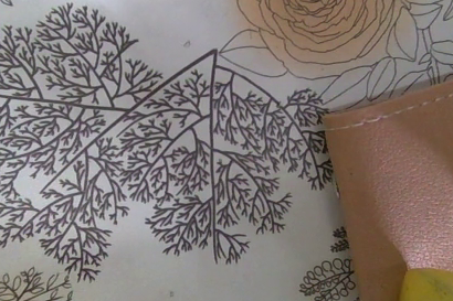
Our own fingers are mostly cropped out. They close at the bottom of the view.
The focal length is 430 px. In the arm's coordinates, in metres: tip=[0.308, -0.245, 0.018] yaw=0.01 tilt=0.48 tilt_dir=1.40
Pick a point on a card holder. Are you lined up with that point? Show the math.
Card holder: at (436, 161)
Where the gripper would land: (192, 288)
Offset right in the picture: about 0.052 m
Offset up in the picture: about 0.028 m
Picture right, in the arm's axes = (cos(yaw), sin(yaw)) = (cos(0.01), sin(0.01)) = (1.000, 0.010)
Picture up, in the arm's axes = (-sin(yaw), cos(yaw)) = (-0.010, 1.000)
Move = offset right * picture right + offset up * picture up = 0.052 * (1.000, 0.010) + 0.028 * (-0.010, 1.000) = (0.052, 0.029) m
New position = tip + move = (0.308, -0.245) + (0.052, 0.029) = (0.360, -0.216) m
Length of the move = sqrt(0.052^2 + 0.029^2) = 0.060 m
Lined up (within 0.02 m)? 0.060 >= 0.02, so no
